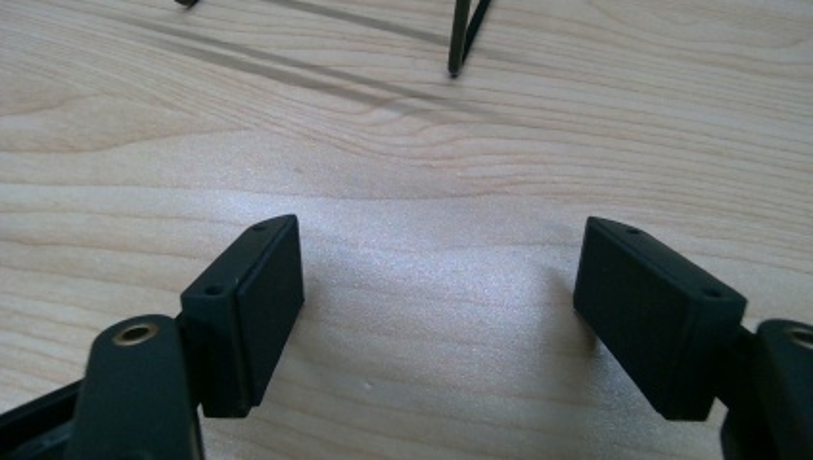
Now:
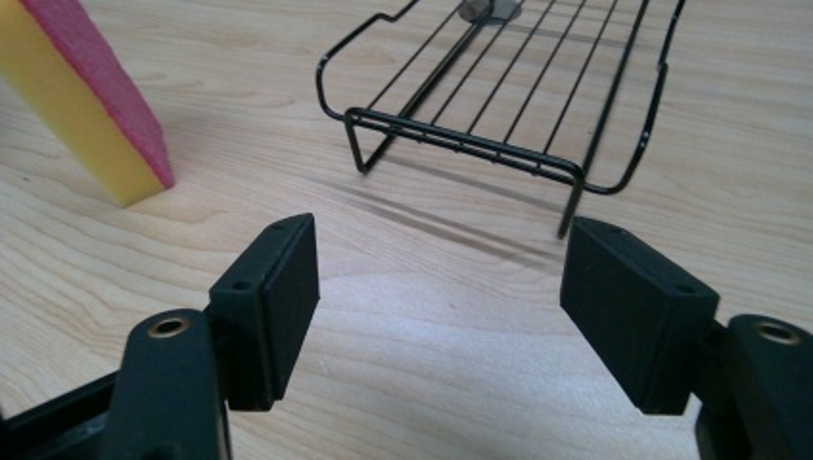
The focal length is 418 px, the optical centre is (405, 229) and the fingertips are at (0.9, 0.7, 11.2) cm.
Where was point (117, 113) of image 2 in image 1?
out of view
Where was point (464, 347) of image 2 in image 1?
[313, 224]
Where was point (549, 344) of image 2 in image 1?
[431, 210]
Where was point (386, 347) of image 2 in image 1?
[198, 232]
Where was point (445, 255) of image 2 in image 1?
[295, 106]
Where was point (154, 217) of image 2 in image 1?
out of view
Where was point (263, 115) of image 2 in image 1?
out of view
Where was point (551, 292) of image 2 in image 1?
[437, 145]
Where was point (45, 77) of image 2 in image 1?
out of view
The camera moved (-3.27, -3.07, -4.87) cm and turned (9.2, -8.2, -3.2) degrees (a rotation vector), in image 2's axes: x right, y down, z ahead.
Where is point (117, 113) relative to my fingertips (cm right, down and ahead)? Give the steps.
In image 1: out of view, so can't triangulate
Depth: about 19.4 cm
Right of the camera: about -13.5 cm
Down from the camera: about -5.5 cm
Offset = (right, down, depth) - fingertips = (-13.5, -5.5, 19.4) - (0.9, 0.7, 11.2) = (-14.4, -6.2, 8.2) cm
Between the fingers? no
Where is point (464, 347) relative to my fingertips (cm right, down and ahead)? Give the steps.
In image 1: (313, 224)
Lens distortion: small
With the camera's turn undone = (313, 224) rotated by (-9.2, 8.2, 3.2) degrees = (372, 288)
Parallax in x = 372 - 464 = -92 px
Pixels from centre = 372 - 405 = -33 px
Depth = (focal length * move right - pixels from centre * move ahead) / parallax = (418 * (-3.27) - (-33) * (-4.87)) / (-92) = (-1366.86 - 160.71) / (-92) = -1527.57 / (-92) = 16.6 cm
Right of the camera = (x - centre x) * depth / focal length = (464 - 405) * 16.6 / 418 = 2.3 cm
Down from the camera = (y - centre y) * depth / focal length = (347 - 229) * 16.6 / 418 = 4.7 cm
Offset = (right, down, depth) - fingertips = (2.3, 4.7, 16.6) - (0.9, 0.7, 11.2) = (1.4, 4.0, 5.4) cm
Between the fingers? no
